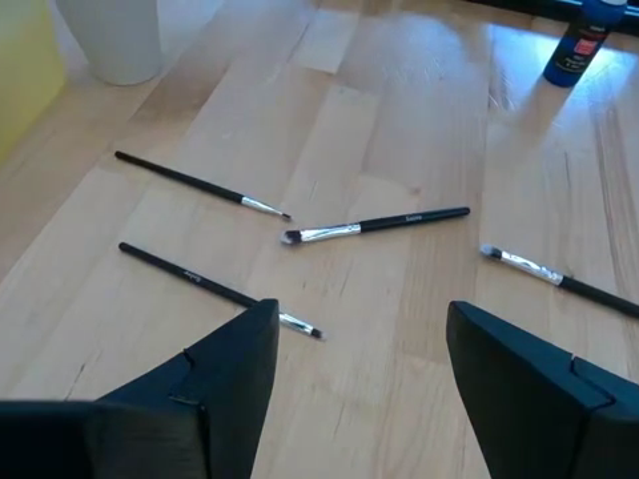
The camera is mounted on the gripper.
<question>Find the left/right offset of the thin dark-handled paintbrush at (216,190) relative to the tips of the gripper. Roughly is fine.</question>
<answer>9 cm left</answer>
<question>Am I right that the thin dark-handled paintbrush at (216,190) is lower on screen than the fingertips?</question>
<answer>no</answer>
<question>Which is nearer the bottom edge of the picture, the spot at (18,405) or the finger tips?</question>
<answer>the spot at (18,405)</answer>
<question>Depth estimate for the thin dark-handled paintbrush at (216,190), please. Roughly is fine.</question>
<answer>about 30 cm</answer>
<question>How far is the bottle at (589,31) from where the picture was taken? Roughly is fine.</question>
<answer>about 37 cm</answer>
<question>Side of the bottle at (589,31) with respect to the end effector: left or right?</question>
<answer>right</answer>
